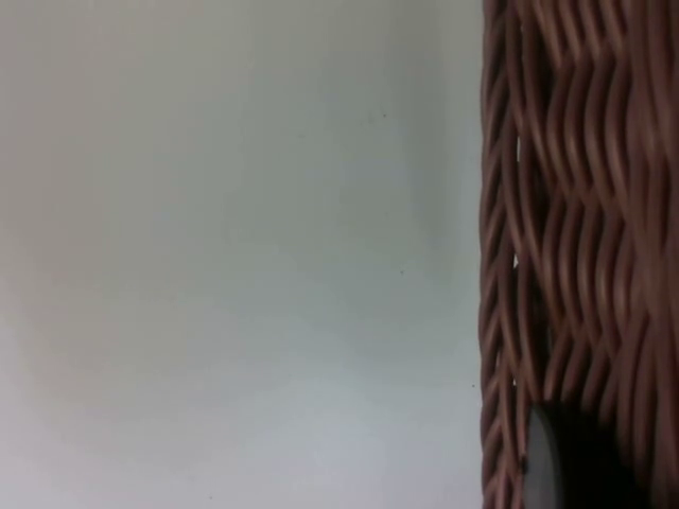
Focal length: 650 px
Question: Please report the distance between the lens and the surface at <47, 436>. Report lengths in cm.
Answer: 29 cm

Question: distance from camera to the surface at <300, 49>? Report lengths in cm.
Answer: 31 cm

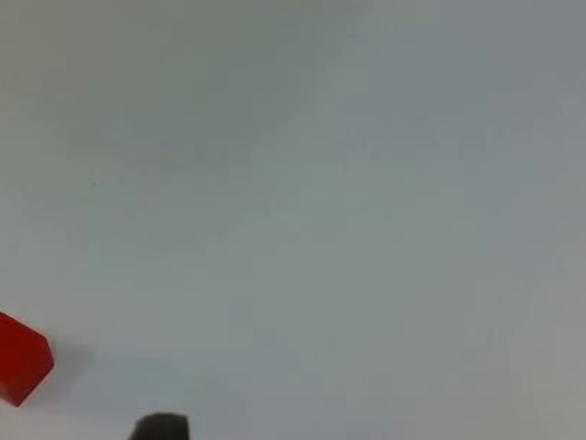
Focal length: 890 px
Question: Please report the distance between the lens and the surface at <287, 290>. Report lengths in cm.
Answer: 47 cm

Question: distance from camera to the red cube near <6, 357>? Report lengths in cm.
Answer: 40 cm

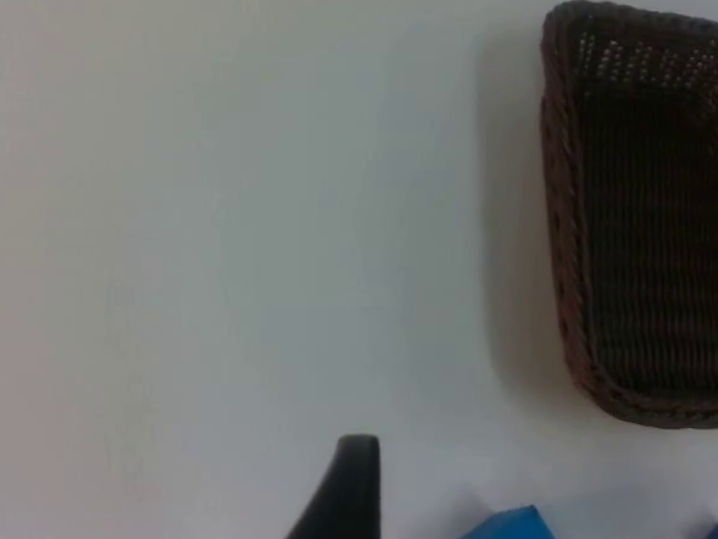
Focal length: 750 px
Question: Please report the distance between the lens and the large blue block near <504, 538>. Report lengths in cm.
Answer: 38 cm

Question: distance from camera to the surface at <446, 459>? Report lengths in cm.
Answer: 43 cm

